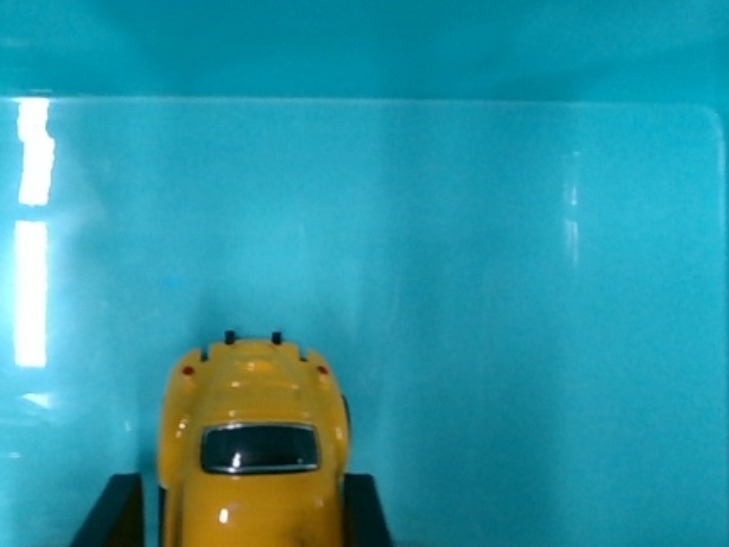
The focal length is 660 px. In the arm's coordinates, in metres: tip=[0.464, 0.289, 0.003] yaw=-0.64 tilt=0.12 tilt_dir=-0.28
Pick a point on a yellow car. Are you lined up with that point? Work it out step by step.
Yellow car: at (252, 456)
Spot straight below the gripper: (240, 507)
Offset right in the image ~ 0.001 m
Offset up in the image ~ 0.023 m
Image right, in the arm's axes = (cos(yaw), sin(yaw)) = (cos(-0.64), sin(-0.64)) = (0.802, -0.597)
Image up, in the arm's axes = (-sin(yaw), cos(yaw)) = (0.597, 0.802)
Move = offset right * image right + offset up * image up = 0.001 * (0.802, -0.597) + 0.023 * (0.597, 0.802) = (0.015, 0.018) m
Goal = tip + move = (0.464, 0.289) + (0.015, 0.018) = (0.479, 0.307) m
Distance to move = sqrt(0.015**2 + 0.018**2) = 0.023 m
Lined up (within 0.02 m)? 0.023 >= 0.02, so no
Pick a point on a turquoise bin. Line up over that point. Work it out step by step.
Turquoise bin: at (454, 117)
Spot straight below the gripper: (240, 507)
Offset right in the image ~ 0.062 m
Offset up in the image ~ 0.099 m
Image right, in the arm's axes = (cos(yaw), sin(yaw)) = (cos(-0.64), sin(-0.64)) = (0.802, -0.597)
Image up, in the arm's axes = (-sin(yaw), cos(yaw)) = (0.597, 0.802)
Move = offset right * image right + offset up * image up = 0.062 * (0.802, -0.597) + 0.099 * (0.597, 0.802) = (0.109, 0.042) m
Goal = tip + move = (0.464, 0.289) + (0.109, 0.042) = (0.573, 0.331) m
Distance to move = sqrt(0.109**2 + 0.042**2) = 0.117 m
Already lined up (within 0.02 m)? 0.117 >= 0.02, so no
